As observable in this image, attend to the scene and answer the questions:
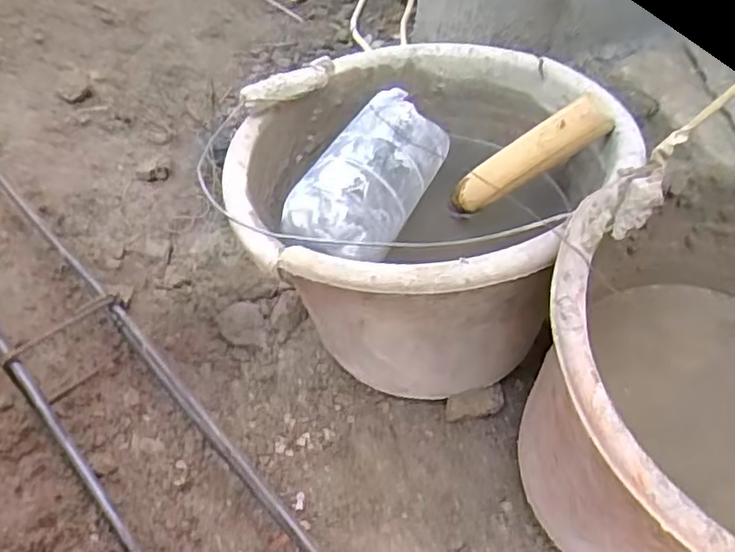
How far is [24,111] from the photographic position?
2.719ft

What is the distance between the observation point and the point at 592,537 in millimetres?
399

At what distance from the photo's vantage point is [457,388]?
1.706ft

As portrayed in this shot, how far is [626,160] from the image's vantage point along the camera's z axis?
1.444 feet

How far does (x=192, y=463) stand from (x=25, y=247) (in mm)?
312

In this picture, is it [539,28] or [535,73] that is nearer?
[535,73]

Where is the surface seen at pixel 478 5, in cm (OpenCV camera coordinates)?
(12.5, -30.4, 73.2)

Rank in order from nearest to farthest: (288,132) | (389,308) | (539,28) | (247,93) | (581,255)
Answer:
(581,255) < (389,308) < (247,93) < (288,132) < (539,28)

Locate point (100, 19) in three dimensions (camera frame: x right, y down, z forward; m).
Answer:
(-0.411, -0.394, 1.001)

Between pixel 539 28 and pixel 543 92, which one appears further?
pixel 539 28

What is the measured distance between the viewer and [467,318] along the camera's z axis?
446 mm

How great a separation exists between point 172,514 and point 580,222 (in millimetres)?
352

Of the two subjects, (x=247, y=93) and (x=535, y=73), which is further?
(x=535, y=73)

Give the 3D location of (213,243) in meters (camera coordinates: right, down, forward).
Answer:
(-0.163, -0.034, 0.688)

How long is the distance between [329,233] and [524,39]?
449 mm

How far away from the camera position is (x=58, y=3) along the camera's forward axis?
1.009m

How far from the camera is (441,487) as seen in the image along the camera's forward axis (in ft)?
1.671

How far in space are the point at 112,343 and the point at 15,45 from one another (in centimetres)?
59.6

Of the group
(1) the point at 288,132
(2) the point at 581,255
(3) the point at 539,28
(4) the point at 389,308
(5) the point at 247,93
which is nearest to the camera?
(2) the point at 581,255

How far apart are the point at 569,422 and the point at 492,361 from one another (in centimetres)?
14.0

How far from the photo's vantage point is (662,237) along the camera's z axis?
46.4 centimetres

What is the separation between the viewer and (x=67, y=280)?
2.084 feet

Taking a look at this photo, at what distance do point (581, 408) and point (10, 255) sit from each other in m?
0.578
